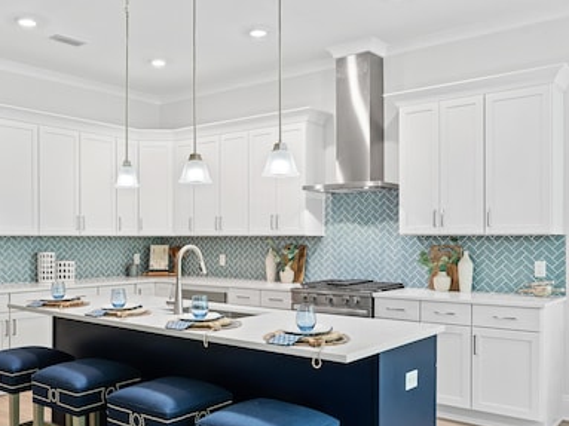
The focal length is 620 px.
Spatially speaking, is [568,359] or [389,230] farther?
[389,230]

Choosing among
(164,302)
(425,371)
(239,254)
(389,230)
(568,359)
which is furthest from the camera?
(239,254)

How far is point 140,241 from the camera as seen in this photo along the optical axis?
7032 mm

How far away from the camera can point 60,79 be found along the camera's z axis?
6242mm

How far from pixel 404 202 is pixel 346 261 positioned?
95cm

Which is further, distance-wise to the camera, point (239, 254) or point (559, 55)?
point (239, 254)

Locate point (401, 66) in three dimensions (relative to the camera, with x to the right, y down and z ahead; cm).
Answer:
(100, -126, 554)

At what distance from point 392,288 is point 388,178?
3.29 feet

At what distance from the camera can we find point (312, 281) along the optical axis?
19.5 feet

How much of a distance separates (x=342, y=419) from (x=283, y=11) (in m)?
3.03

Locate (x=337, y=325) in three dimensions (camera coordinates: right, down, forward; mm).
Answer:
(256, 547, 3012)

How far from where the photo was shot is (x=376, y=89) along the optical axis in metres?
5.51

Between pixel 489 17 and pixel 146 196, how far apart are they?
12.1 feet

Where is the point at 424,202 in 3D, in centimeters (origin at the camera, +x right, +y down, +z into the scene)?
(110, -8, 505)

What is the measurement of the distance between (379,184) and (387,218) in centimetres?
47

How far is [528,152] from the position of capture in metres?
4.61

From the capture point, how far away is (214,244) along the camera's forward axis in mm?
6858

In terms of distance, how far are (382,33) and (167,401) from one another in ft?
12.1

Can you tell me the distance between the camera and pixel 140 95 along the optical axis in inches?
280

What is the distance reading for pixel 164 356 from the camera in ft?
11.1

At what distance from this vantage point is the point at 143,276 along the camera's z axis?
6661mm

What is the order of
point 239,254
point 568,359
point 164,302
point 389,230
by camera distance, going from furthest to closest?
point 239,254
point 389,230
point 568,359
point 164,302
